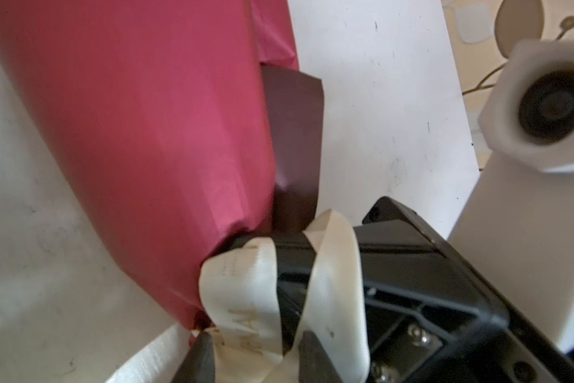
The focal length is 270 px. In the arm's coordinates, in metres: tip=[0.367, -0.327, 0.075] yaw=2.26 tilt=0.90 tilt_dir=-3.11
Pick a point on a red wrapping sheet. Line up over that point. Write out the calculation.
Red wrapping sheet: at (130, 49)
Spot straight below the gripper: (256, 349)
Offset right in the picture ≈ -0.051 m
Offset up in the picture ≈ 0.075 m
Picture right, in the arm's axes = (cos(yaw), sin(yaw)) = (cos(2.26), sin(2.26)) = (-0.636, 0.772)
Picture up, in the arm's axes = (-sin(yaw), cos(yaw)) = (-0.772, -0.636)
Move = offset right · picture right + offset up · picture up = -0.051 · (-0.636, 0.772) + 0.075 · (-0.772, -0.636) = (-0.025, -0.087) m
Target = tip + move = (0.367, -0.327) + (-0.025, -0.087) = (0.342, -0.414) m
Length of the move = √((-0.025)² + (-0.087)²) = 0.091 m
Lined up before the move (within 0.02 m)? 0.091 ≥ 0.02, so no
